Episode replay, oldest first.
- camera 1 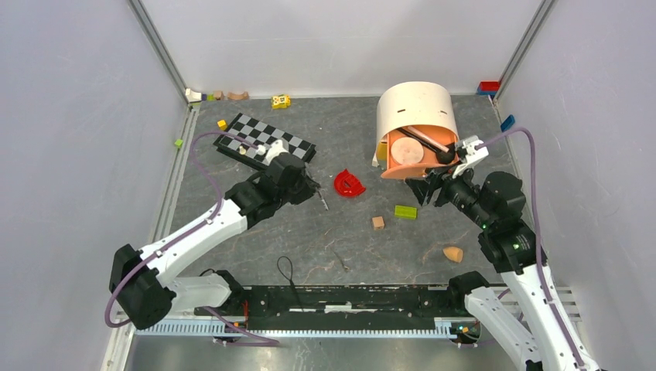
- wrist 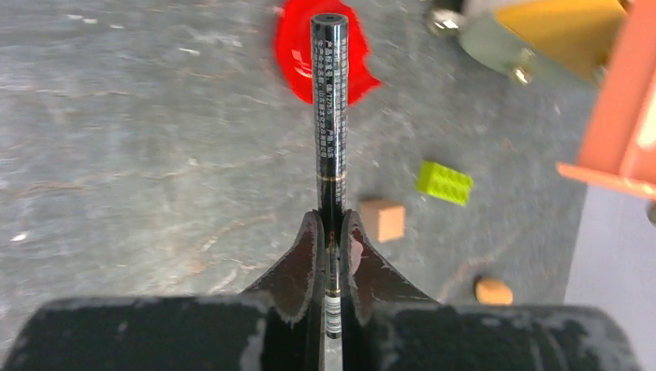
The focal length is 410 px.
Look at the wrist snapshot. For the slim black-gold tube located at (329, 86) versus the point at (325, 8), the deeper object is the point at (325, 8).
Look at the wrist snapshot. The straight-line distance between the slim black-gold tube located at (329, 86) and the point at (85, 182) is 8.2 inches.
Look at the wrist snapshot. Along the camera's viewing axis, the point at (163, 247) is 11.3 inches out.
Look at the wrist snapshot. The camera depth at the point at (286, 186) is 13.0 inches.
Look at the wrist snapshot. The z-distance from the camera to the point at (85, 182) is 9.9 inches.
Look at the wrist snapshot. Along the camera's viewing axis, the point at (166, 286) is 11.5 inches out.
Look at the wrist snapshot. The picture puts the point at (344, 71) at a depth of 4.2 inches.
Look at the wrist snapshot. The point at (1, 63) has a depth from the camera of 8.6 inches.
